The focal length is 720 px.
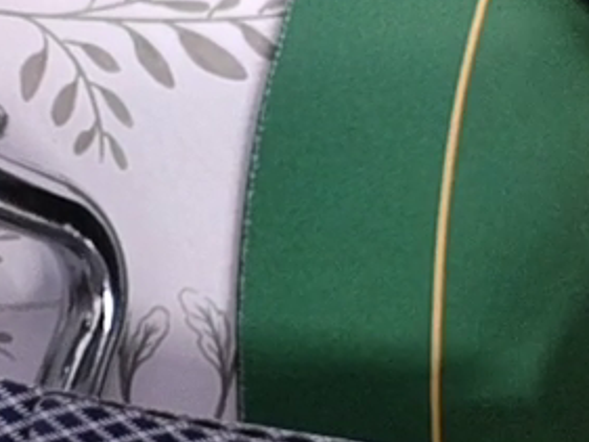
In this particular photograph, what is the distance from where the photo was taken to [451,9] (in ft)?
0.448

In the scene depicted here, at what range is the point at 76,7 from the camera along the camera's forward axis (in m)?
0.116

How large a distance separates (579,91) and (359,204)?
0.194 ft

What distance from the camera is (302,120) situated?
0.124 meters

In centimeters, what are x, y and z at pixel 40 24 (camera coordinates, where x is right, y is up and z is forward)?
(-4.3, 3.4, 11.4)

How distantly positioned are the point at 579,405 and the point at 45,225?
109mm

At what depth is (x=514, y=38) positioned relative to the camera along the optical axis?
141mm

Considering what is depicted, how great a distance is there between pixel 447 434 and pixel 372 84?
0.066 m

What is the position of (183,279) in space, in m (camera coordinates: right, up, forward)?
(-0.018, -0.010, 0.116)

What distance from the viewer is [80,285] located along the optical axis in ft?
0.340

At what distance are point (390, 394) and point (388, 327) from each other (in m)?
0.012

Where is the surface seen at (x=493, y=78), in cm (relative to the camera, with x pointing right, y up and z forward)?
(4.0, 2.9, 13.8)

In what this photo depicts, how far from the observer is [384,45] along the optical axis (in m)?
0.131

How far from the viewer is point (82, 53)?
115mm

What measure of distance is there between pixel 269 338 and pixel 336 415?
18 mm

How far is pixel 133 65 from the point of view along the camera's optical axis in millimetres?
118

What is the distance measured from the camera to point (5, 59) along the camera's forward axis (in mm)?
111

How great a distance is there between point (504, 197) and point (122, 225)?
72 mm
